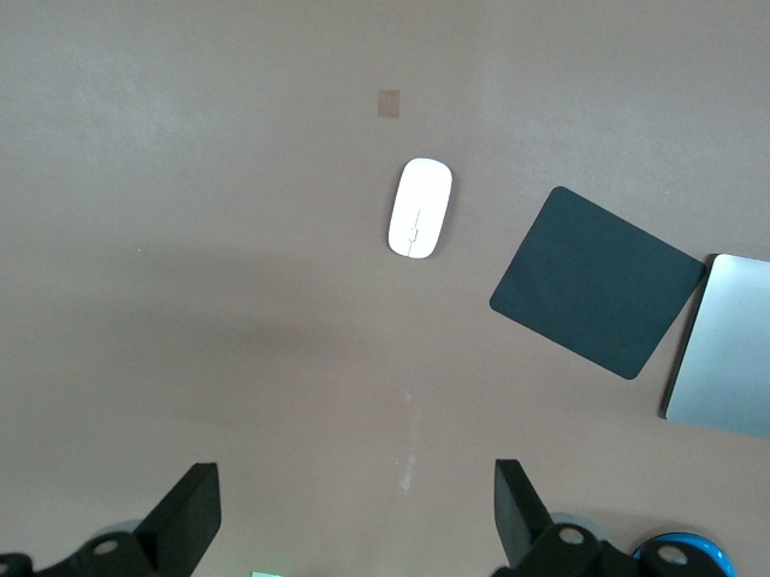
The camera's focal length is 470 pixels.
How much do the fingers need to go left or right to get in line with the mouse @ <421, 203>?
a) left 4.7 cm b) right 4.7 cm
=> b)
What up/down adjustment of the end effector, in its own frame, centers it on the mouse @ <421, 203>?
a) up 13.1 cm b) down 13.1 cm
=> a)
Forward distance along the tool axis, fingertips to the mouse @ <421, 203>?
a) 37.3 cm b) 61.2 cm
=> a)
